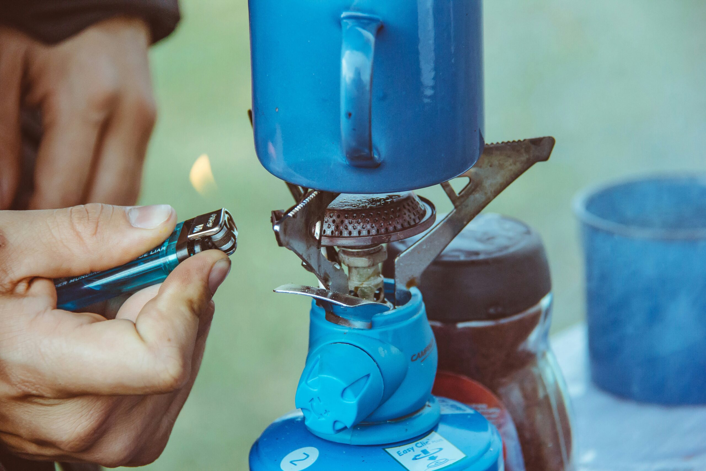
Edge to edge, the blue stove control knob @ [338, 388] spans 3.7 centimetres.
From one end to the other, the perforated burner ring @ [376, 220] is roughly 4.7 centimetres.
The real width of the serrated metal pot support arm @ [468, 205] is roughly 1.9 centimetres.
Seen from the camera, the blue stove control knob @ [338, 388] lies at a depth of 38.4 centimetres.
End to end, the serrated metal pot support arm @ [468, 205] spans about 9.0 centimetres.
